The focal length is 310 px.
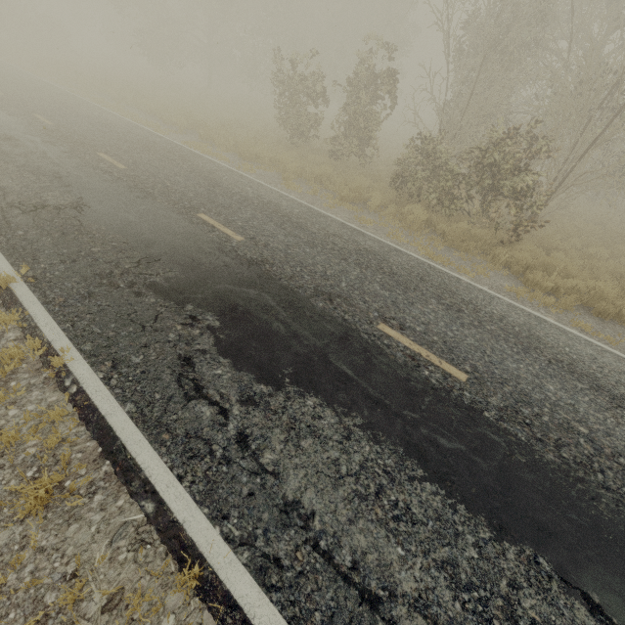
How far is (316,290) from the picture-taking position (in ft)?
18.6

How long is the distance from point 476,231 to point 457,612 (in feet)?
31.7

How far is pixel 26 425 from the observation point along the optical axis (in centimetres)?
315

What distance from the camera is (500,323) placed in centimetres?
609

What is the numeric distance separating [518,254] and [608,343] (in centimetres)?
317

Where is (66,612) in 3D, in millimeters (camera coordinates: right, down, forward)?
(-1755, 2139, 2222)

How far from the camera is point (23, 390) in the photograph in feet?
11.2

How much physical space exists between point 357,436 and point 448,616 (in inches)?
61.1

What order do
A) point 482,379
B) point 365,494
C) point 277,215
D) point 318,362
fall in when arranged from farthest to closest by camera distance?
point 277,215 → point 482,379 → point 318,362 → point 365,494

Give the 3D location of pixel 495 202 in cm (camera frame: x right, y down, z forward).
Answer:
(636, -381, 1091)

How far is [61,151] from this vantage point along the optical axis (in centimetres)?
894

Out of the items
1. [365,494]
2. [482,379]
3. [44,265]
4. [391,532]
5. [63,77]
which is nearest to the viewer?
[391,532]

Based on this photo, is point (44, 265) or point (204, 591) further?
point (44, 265)

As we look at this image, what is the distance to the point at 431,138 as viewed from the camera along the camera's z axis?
11856 millimetres

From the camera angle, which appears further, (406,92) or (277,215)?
(406,92)

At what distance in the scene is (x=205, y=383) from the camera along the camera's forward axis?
3.72 metres

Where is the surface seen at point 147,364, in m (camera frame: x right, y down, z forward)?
(-2.01, 0.63, 3.80)

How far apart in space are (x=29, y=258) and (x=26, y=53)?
110 feet

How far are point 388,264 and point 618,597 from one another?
5.83 metres

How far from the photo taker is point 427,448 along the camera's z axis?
353 cm

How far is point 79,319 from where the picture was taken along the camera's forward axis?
13.7 ft

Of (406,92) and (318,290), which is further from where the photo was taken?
(406,92)
